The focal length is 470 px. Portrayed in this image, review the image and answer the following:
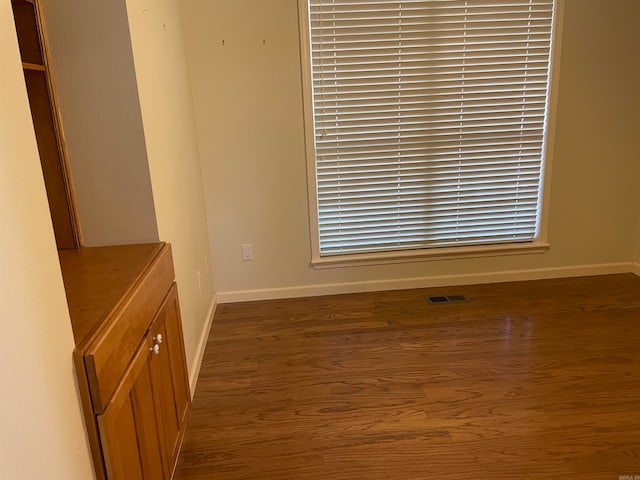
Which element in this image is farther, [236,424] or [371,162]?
[371,162]

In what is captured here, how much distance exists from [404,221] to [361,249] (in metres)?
0.36

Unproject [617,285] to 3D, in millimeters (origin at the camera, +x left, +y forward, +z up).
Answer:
(-2127, 3357, -325)

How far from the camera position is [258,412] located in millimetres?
2115

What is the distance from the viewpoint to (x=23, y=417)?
0.82m

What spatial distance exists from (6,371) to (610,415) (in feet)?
7.23

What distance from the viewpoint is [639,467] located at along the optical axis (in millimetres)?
1710

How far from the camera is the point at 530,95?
10.4ft

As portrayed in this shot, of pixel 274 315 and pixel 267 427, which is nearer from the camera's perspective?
pixel 267 427

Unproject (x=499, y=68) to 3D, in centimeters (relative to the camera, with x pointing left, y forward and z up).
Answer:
(-118, 309, 113)

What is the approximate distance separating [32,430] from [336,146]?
8.42 feet

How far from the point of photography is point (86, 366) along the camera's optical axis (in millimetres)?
1079

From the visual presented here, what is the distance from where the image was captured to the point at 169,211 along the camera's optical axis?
2.06 meters

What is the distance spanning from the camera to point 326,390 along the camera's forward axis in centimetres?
226

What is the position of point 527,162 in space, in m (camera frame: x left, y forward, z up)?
(-1.45, 3.29, 0.54)

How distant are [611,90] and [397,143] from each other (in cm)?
150

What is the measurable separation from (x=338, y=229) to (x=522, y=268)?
143cm

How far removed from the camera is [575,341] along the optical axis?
2609 millimetres

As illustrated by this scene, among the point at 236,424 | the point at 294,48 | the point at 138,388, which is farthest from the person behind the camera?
the point at 294,48

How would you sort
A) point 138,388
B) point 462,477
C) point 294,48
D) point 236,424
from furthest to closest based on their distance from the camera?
point 294,48
point 236,424
point 462,477
point 138,388

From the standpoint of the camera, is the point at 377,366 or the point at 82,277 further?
the point at 377,366

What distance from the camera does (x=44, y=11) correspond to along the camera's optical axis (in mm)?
1618

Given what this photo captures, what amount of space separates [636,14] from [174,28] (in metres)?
2.91
